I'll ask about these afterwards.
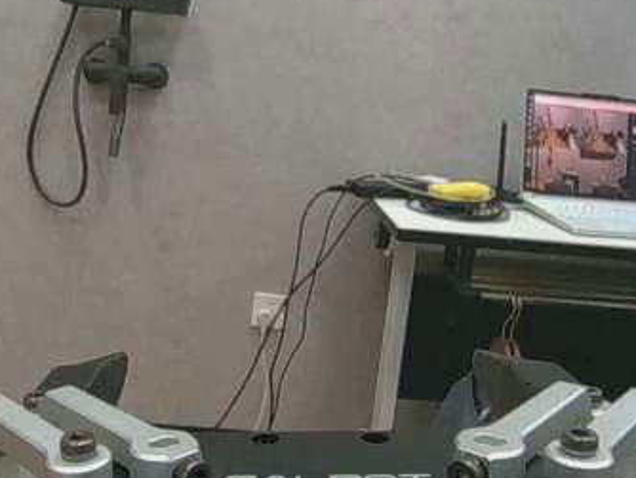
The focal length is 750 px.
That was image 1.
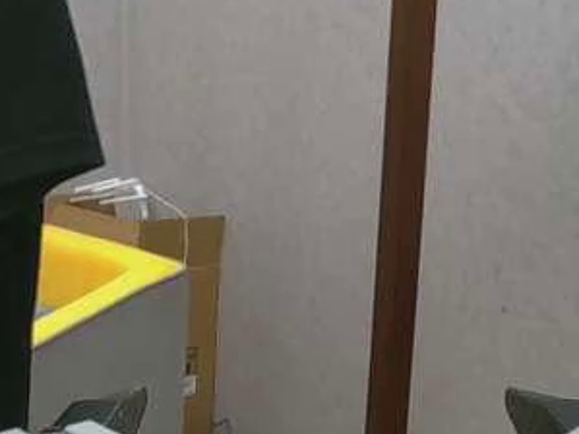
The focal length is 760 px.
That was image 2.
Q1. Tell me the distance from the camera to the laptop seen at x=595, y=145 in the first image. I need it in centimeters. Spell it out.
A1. one hundred sixty-nine centimetres

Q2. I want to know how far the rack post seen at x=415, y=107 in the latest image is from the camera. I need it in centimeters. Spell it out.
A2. eighty-five centimetres

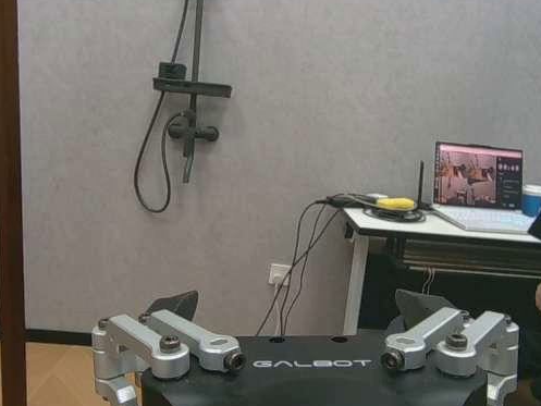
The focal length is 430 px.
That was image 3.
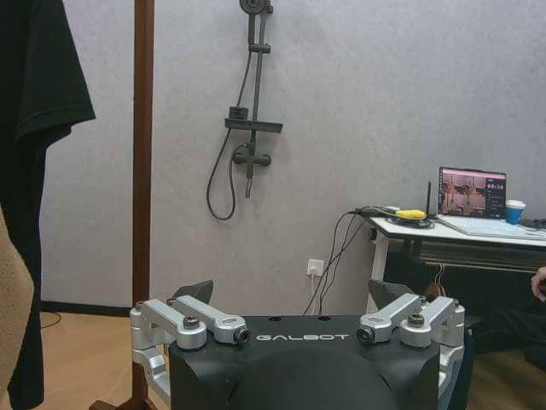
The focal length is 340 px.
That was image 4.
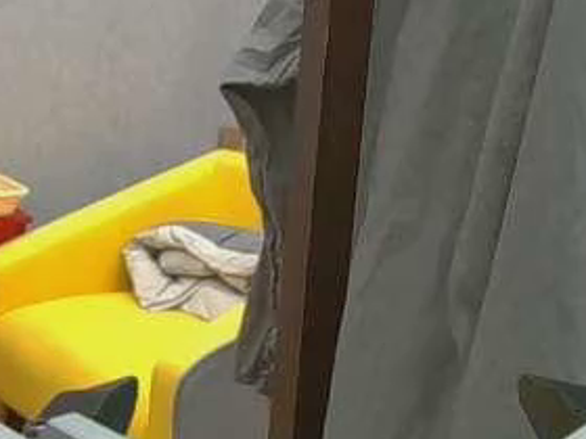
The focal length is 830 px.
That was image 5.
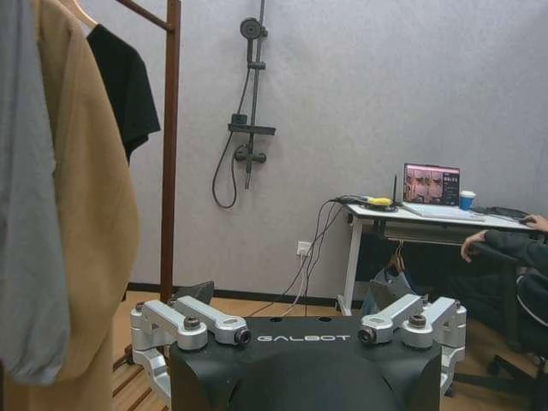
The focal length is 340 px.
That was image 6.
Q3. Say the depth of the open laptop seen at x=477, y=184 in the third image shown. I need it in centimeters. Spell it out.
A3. one hundred fifty-five centimetres

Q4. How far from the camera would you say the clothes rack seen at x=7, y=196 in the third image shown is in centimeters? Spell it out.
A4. ninety-two centimetres

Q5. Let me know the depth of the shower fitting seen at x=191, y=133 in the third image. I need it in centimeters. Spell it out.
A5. one hundred sixty centimetres

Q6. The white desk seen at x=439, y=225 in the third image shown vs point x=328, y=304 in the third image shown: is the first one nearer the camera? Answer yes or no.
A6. yes

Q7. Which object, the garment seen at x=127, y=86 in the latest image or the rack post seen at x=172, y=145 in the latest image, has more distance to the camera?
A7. the rack post

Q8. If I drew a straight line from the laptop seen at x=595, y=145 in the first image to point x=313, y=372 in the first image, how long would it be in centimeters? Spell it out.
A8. eighty-seven centimetres

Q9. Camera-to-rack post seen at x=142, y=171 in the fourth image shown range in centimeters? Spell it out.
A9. ninety-six centimetres

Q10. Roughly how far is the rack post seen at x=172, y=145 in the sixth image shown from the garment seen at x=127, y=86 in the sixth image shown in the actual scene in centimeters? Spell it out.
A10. fifty-three centimetres

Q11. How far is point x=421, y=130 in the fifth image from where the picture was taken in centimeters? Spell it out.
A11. fifty-two centimetres

